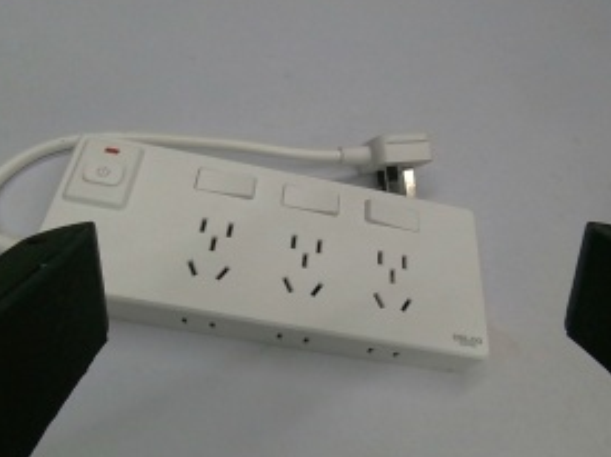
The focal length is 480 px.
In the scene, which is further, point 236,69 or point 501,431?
point 236,69

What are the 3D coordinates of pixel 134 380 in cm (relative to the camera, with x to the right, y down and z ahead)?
(-7.6, 6.8, 21.2)

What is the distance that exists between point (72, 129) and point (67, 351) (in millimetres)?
230

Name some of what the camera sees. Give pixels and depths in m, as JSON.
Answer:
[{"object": "plug", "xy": [389, 163], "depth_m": 0.270}, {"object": "power strip", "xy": [278, 249], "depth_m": 0.232}]

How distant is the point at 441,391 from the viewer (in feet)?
0.777

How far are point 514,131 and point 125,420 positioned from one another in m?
0.306

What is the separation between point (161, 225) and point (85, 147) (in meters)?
0.057

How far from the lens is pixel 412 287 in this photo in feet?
0.774

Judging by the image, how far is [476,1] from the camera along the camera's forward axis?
0.423 meters

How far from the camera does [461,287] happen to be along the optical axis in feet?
0.792

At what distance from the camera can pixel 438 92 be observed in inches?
13.80

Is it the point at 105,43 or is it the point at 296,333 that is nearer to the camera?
the point at 296,333

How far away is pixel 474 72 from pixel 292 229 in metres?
0.224

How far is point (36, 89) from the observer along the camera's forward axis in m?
0.283

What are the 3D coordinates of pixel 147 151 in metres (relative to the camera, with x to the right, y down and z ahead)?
(-0.080, -0.039, 0.246)

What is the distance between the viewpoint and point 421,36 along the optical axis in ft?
1.250

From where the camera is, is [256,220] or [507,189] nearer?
[256,220]

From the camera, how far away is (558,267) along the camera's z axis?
11.43 inches
